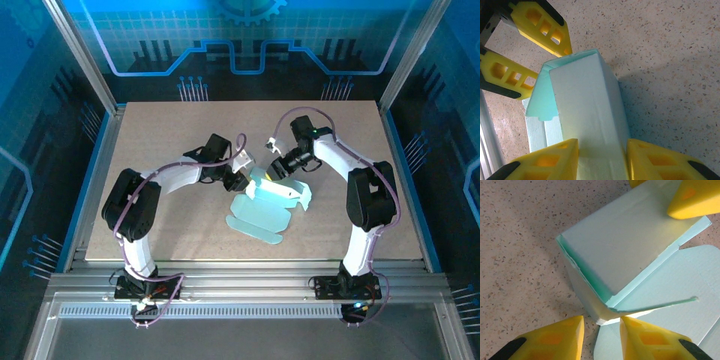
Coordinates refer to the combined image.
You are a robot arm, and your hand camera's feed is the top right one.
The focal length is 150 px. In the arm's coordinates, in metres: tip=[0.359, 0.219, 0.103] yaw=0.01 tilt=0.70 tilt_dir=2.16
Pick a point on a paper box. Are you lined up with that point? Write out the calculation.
Paper box: pixel (588, 112)
Going straight down, the gripper lands at: (602, 146)
Error right in the image ≈ -0.007 m
Error up in the image ≈ 0.021 m
Image right, in the arm's axes = (cos(yaw), sin(yaw)) = (cos(0.01), sin(0.01)) = (1.000, 0.010)
Image up, in the arm's axes = (-sin(yaw), cos(yaw)) = (-0.010, 1.000)
Move = error right × image right + error up × image up = -0.007 × (1.000, 0.010) + 0.021 × (-0.010, 1.000) = (-0.007, 0.021) m
Goal = tip + move = (0.359, 0.219) + (-0.007, 0.021) = (0.352, 0.240) m
Length of the move = √((-0.007)² + 0.021²) = 0.022 m
Lined up (within 0.02 m)? 0.022 ≥ 0.02, so no
